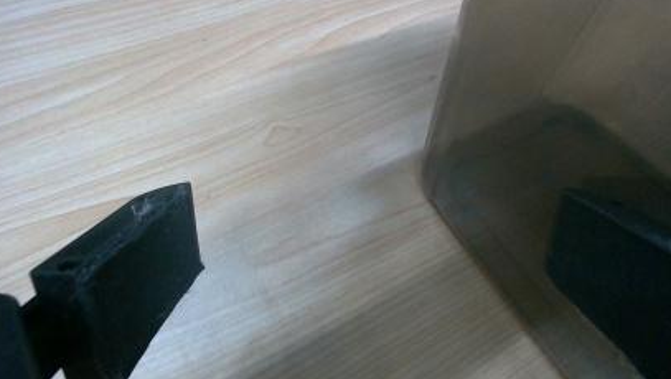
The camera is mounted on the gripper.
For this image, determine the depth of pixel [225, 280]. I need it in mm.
144
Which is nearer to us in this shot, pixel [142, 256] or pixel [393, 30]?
pixel [142, 256]
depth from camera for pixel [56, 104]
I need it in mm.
187
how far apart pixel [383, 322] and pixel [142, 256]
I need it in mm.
99
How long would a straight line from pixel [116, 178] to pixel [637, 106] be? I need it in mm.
188
